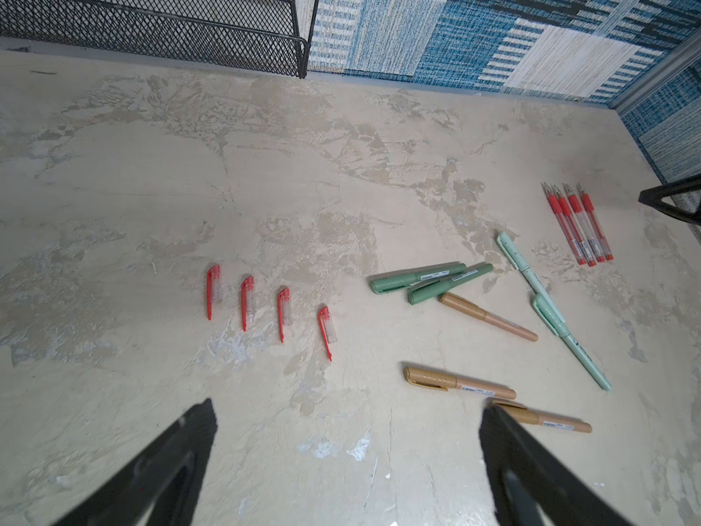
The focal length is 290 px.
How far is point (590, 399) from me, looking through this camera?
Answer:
approximately 0.380 meters
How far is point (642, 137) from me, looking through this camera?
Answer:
approximately 0.691 meters
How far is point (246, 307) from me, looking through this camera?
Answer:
approximately 0.296 meters
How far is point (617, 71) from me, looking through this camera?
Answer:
approximately 0.625 meters
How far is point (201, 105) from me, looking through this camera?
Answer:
approximately 0.370 meters
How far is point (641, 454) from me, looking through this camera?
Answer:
approximately 0.373 meters
